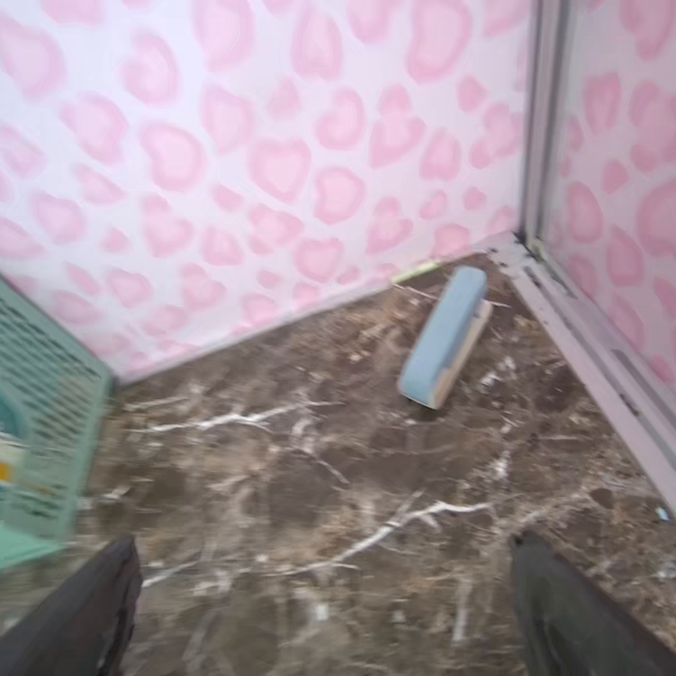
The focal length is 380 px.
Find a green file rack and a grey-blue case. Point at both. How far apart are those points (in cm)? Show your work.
Green file rack: at (23, 364), depth ≈ 47.9 cm
Grey-blue case: at (447, 334), depth ≈ 39.3 cm
Difference in the image plane ≈ 51.0 cm
Depth difference = 47.9 - 39.3 = 8.6 cm
Distance = √(difference in the image plane² + depth difference²) = √(51.0² + 8.6²) = 51.7 cm
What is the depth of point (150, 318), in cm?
57.1
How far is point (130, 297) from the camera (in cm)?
53.8
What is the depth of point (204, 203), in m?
0.46
